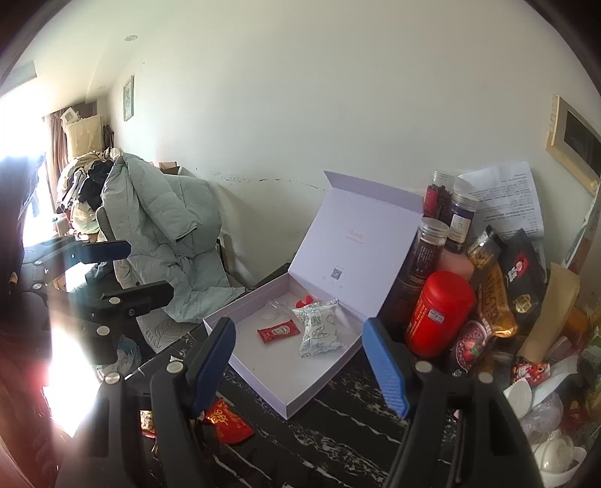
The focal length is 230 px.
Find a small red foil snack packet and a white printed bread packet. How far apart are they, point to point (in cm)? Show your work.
Small red foil snack packet: at (286, 329), depth ≈ 44.3 cm
White printed bread packet: at (318, 317), depth ≈ 40.2 cm
Offset in the image plane ≈ 6.8 cm
Depth offset = 44.3 - 40.2 = 4.1 cm
Straight-line distance = √(offset in the image plane² + depth offset²) = √(6.8² + 4.1²) = 7.9 cm
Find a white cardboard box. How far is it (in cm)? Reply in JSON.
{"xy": [353, 249], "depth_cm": 45.3}
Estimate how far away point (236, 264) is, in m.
1.07
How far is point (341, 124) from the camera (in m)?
0.51
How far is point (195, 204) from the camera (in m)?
0.86
